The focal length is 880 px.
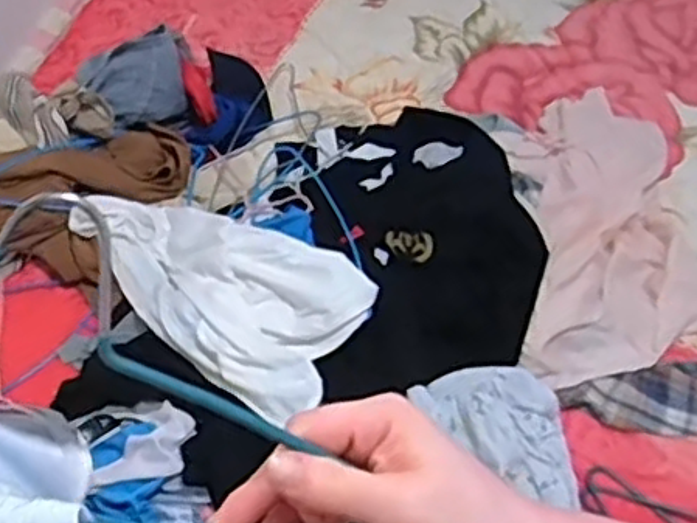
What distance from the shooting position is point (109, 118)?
4.300ft

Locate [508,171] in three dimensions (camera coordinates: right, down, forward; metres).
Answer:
(0.231, -0.132, 1.306)

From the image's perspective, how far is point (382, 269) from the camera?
121.2cm

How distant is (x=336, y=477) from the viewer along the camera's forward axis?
35.5 centimetres

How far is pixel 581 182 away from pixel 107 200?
2.186ft

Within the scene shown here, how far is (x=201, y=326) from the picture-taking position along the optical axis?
1059 mm

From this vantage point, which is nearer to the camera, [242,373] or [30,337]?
[242,373]

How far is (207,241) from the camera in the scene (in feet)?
3.83

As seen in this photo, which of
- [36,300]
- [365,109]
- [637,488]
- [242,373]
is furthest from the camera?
[365,109]

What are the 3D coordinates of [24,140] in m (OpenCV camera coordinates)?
(-0.504, -0.187, 1.319)

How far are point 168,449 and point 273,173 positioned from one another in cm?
51.9

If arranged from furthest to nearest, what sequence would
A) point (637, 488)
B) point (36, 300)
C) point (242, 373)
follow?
point (36, 300) > point (637, 488) > point (242, 373)

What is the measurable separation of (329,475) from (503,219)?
0.92 meters

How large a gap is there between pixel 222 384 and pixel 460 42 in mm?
862

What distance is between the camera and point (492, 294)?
120.3 centimetres

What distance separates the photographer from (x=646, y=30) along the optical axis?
1639 mm

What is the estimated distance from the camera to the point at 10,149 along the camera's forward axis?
4.216 feet

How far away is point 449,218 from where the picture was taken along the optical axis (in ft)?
4.13

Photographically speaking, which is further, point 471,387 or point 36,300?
point 36,300

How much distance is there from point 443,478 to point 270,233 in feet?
2.56

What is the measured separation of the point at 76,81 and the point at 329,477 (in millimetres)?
1115

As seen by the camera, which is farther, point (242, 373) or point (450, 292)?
point (450, 292)

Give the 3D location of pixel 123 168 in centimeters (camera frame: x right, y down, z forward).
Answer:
(-33.9, -14.0, 129.6)
